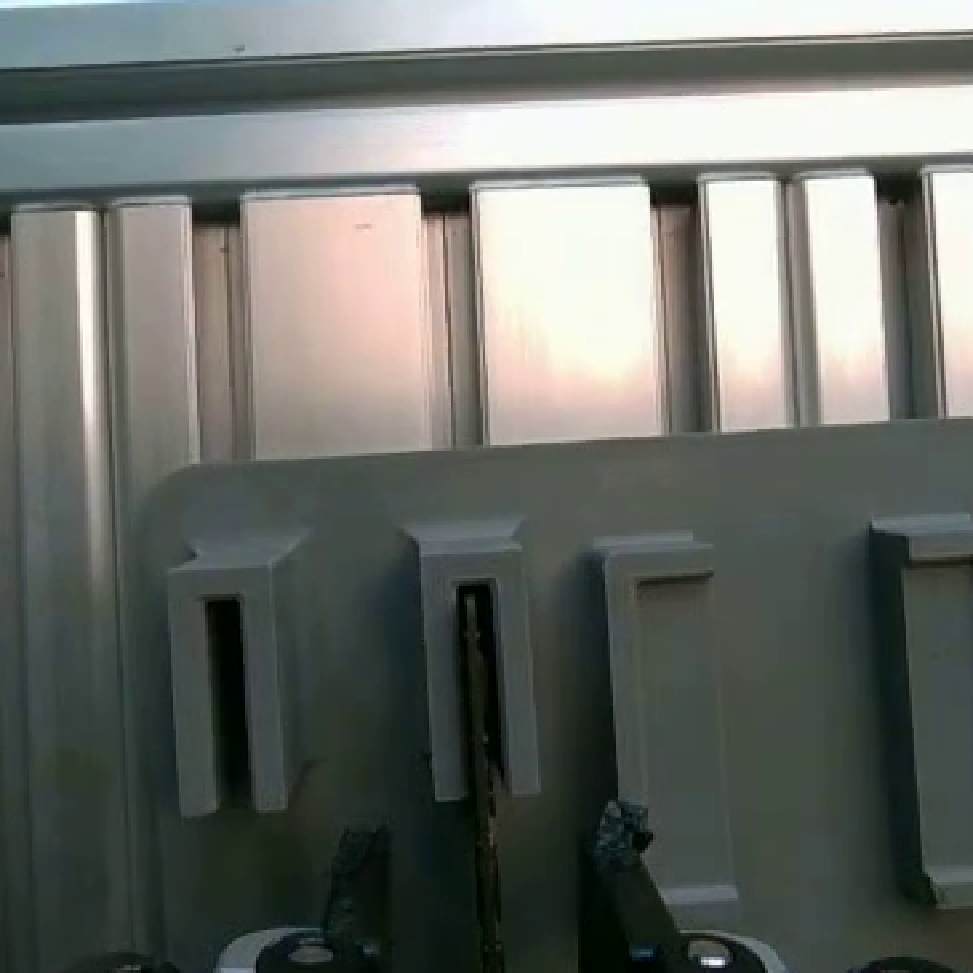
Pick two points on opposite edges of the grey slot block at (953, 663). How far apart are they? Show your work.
True span ≈ 6.0 cm
Endpoints: (943, 515), (971, 903)
Span in the image = √((971 − 943)² + (903 − 515)²) = 389 px
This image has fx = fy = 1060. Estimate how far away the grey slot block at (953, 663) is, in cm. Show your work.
Distance = focal length × true span / span in the image = 1060 × 6.0 / 389 = 16.3 cm
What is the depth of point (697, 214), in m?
0.184
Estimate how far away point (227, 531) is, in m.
0.173
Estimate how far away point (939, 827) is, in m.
0.164
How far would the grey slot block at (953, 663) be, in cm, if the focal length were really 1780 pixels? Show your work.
Distance = focal length × true span / span in the image = 1780 × 6.0 / 389 = 27.5 cm
